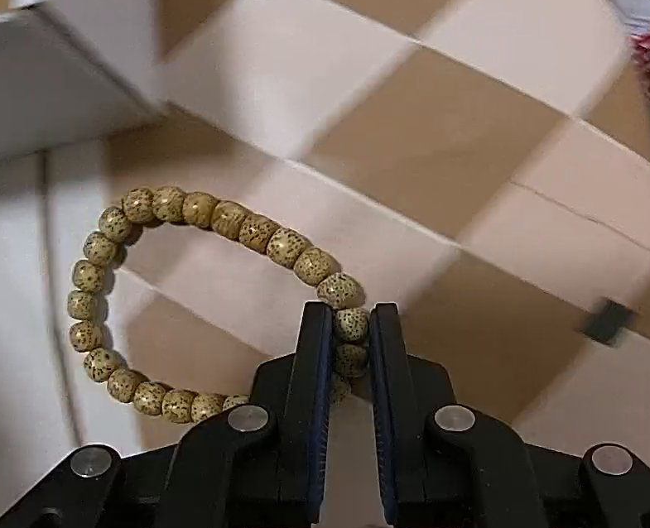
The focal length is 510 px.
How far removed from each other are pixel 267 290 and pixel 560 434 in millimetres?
92

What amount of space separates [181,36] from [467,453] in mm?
134

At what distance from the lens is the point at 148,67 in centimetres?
12.9

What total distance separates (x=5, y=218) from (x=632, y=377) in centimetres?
19.7

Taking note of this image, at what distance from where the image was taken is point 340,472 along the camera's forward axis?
0.133 m

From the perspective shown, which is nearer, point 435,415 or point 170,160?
point 435,415

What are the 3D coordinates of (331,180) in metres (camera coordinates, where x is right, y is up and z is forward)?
(0.002, 0.022, 0.135)

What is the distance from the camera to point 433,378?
90 mm

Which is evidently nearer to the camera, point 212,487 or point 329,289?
point 212,487

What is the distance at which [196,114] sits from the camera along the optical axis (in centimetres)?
13.7

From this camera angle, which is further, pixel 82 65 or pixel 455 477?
pixel 82 65

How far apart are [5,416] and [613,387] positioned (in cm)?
18.7

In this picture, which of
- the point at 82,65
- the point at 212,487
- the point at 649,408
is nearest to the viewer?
the point at 212,487

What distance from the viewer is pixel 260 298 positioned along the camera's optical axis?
0.443ft

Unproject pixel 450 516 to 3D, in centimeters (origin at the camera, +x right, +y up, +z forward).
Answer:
(1.7, -3.7, 6.7)

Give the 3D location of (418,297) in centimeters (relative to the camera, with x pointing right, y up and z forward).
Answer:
(2.4, -0.9, 13.3)

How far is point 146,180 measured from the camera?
13.7 centimetres

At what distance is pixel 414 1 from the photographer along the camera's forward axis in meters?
0.135

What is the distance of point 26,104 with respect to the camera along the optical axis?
4.15 inches

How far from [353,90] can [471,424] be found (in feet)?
0.315

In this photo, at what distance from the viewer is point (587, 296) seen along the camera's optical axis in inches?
5.12

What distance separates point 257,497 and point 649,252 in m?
0.126

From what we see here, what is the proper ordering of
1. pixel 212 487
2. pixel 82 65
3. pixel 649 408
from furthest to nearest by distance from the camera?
1. pixel 649 408
2. pixel 82 65
3. pixel 212 487
